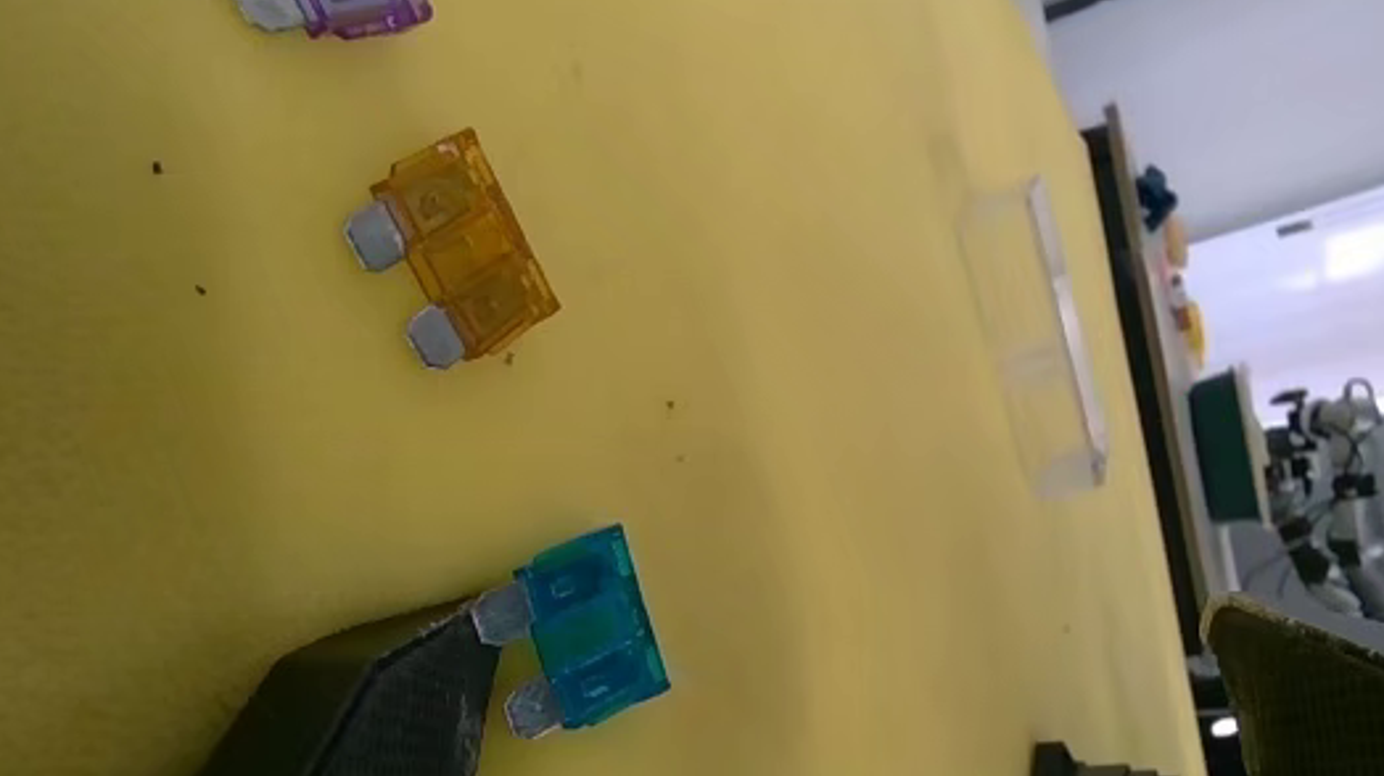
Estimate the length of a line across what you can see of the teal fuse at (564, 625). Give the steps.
Physical size: about 1.7 cm
Edge pixels: (541, 555), (597, 723)
Apparent size = sqrt((597 - 541)^2 + (723 - 555)^2) = 177 px
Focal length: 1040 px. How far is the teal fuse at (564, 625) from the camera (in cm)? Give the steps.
Depth = focal length * physical size / apparent size = 1040 * 1.7 / 177 = 10.0 cm
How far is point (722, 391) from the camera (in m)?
0.143
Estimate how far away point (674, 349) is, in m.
0.134
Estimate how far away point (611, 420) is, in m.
0.117
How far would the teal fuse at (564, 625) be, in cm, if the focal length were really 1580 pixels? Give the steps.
Depth = focal length * physical size / apparent size = 1580 * 1.7 / 177 = 15.2 cm
